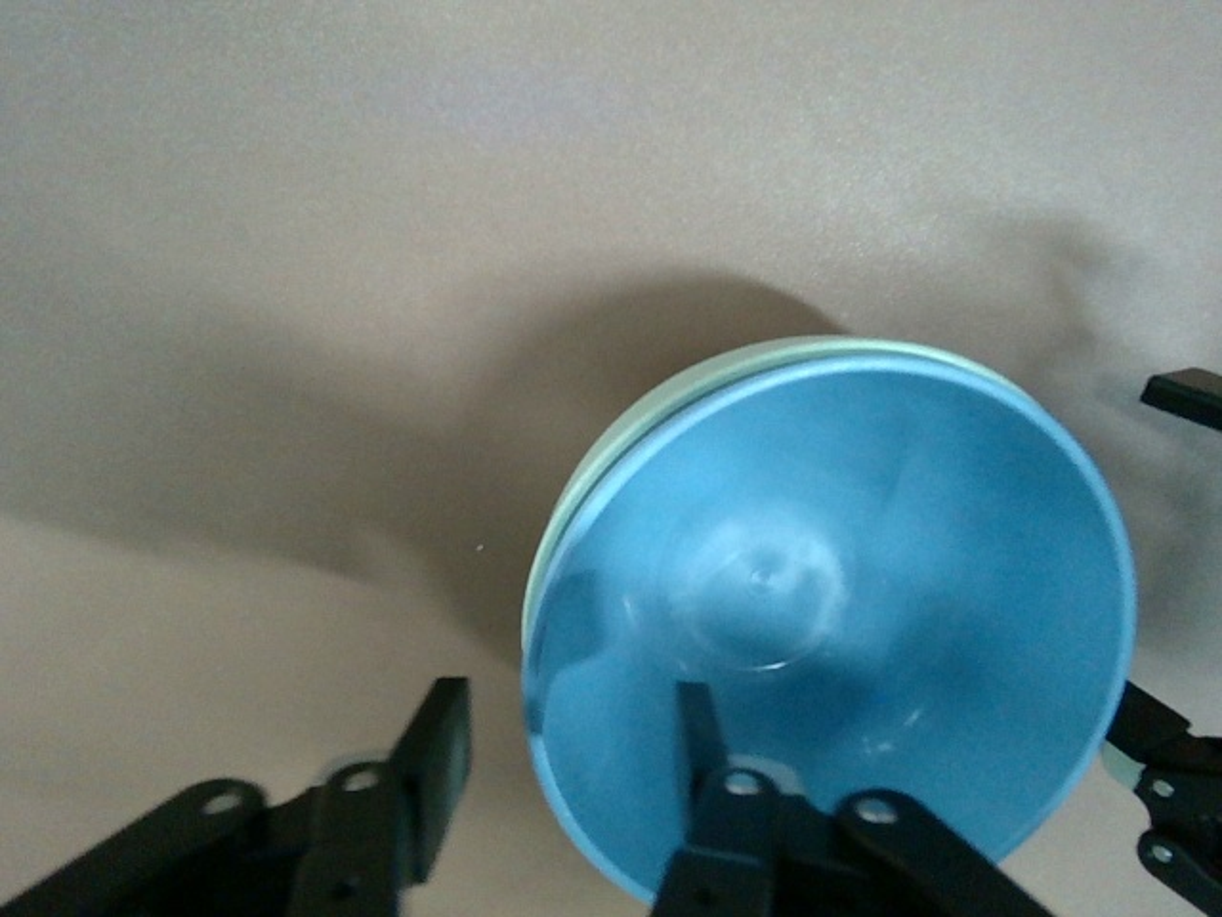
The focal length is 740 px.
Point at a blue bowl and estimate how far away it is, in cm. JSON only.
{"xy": [841, 612], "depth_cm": 20.7}
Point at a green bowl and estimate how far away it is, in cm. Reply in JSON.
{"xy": [764, 360], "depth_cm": 13.5}
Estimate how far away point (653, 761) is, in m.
0.186
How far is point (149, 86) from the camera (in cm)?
16.0
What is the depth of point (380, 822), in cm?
10.2
